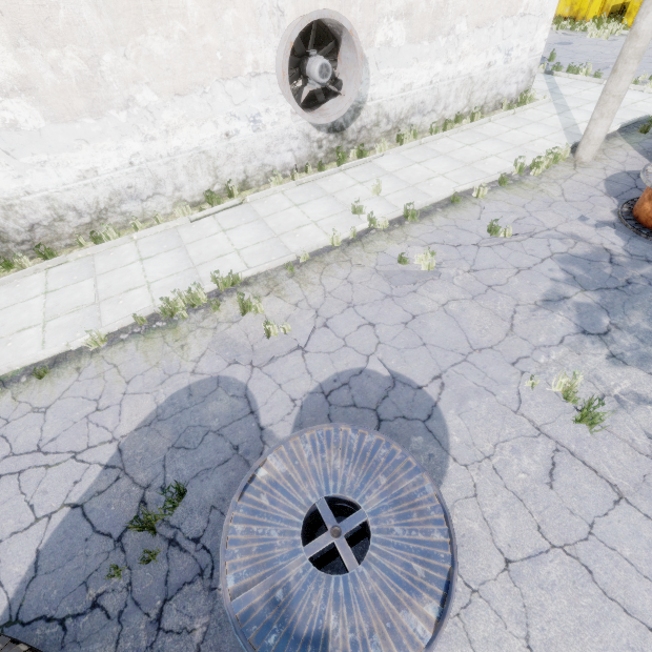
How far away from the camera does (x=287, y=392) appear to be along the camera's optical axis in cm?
508

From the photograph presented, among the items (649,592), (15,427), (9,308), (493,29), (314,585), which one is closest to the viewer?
(314,585)

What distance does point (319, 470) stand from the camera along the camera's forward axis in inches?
135

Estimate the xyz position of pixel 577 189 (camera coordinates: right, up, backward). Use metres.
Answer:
(6.16, 3.32, -8.18)

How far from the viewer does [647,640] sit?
3009 mm

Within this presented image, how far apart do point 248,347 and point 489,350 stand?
3.91 metres

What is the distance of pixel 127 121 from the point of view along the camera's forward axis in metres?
7.47

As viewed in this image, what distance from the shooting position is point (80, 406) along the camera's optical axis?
5.25 m

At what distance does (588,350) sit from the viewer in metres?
5.10

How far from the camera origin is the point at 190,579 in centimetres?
363

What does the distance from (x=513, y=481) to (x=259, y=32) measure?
9.94 m

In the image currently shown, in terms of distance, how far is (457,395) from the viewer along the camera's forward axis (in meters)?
4.79

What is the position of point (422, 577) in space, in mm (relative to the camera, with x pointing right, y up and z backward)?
(793, -2070, -2757)

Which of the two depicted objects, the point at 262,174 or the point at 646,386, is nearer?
the point at 646,386

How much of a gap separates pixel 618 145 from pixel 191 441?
43.4 feet

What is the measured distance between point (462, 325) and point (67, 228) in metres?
9.20

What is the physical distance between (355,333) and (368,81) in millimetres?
7963

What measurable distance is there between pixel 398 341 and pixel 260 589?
378 centimetres

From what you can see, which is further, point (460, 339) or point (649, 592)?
point (460, 339)

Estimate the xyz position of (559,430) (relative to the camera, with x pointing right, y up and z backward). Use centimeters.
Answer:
(301, -134, -429)

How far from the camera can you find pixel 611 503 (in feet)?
12.3

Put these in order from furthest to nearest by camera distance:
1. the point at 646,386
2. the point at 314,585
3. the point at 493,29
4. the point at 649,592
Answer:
1. the point at 493,29
2. the point at 646,386
3. the point at 649,592
4. the point at 314,585

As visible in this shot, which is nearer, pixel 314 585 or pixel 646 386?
pixel 314 585
